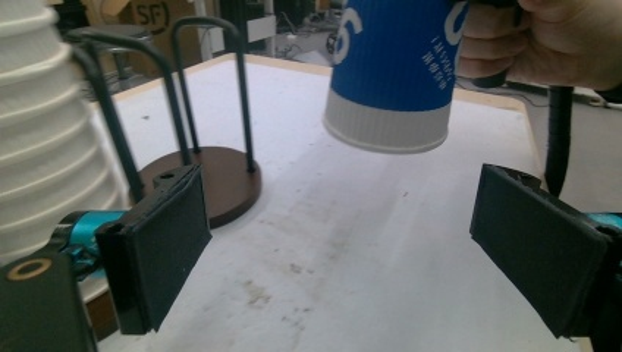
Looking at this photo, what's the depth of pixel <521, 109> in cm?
45.7
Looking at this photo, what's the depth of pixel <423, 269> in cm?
21.4
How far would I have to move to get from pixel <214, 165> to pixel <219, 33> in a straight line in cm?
204.8
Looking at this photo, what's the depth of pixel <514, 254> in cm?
7.4
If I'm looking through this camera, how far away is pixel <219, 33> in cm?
204.7
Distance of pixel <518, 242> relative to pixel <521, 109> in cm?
47.6
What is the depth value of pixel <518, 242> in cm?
7.3
